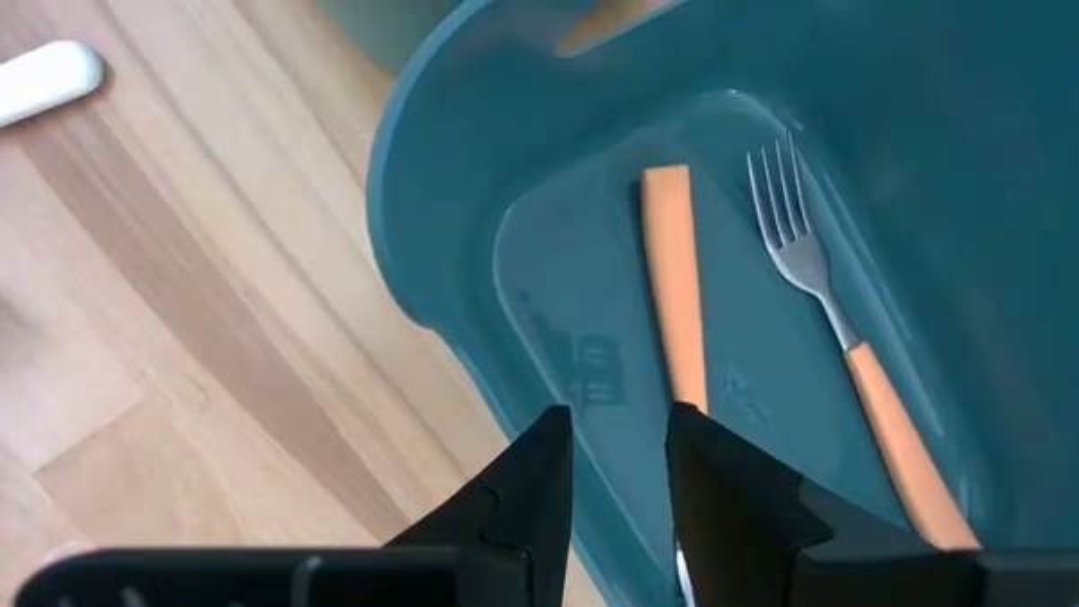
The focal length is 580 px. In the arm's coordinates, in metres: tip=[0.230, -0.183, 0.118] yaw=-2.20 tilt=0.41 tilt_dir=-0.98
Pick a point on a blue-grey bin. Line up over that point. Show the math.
Blue-grey bin: at (413, 214)
Spot straight below the gripper: (550, 382)
Error right in the picture ≈ -0.042 m
Error up in the picture ≈ 0.044 m
Picture right, in the arm's axes = (cos(yaw), sin(yaw)) = (cos(-2.20), sin(-2.20)) = (-0.589, -0.808)
Picture up, in the arm's axes = (-sin(yaw), cos(yaw)) = (0.808, -0.589)
Move = error right × picture right + error up × picture up = -0.042 × (-0.589, -0.808) + 0.044 × (0.808, -0.589) = (0.060, 0.008) m
New position = tip + move = (0.230, -0.183) + (0.060, 0.008) = (0.290, -0.175) m
Distance to move = √(0.060² + 0.008²) = 0.061 m
Lined up already (within 0.02 m)? 0.061 ≥ 0.02, so no
